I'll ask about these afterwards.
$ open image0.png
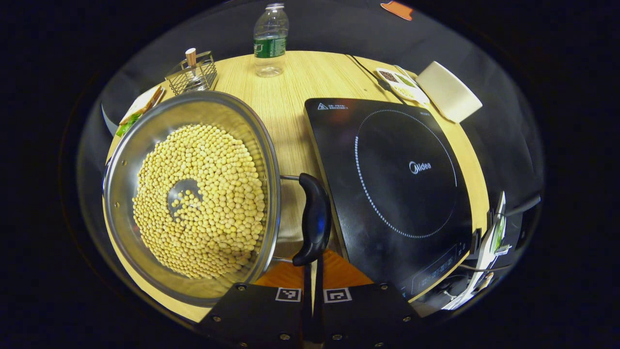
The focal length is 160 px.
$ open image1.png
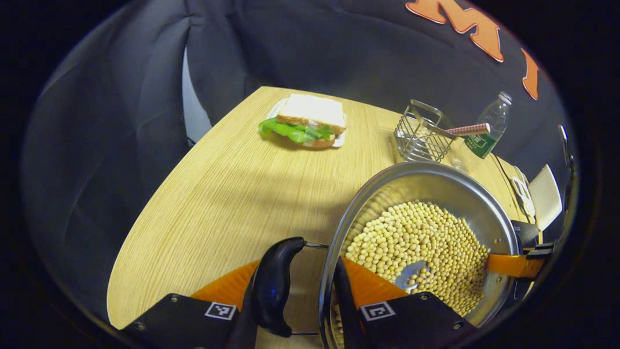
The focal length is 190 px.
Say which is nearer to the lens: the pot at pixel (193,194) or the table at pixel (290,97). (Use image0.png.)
pot

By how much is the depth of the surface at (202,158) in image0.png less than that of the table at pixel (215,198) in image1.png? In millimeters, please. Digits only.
34

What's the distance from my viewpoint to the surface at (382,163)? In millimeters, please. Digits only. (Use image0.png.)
153

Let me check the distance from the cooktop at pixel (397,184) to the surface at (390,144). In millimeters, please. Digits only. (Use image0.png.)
55

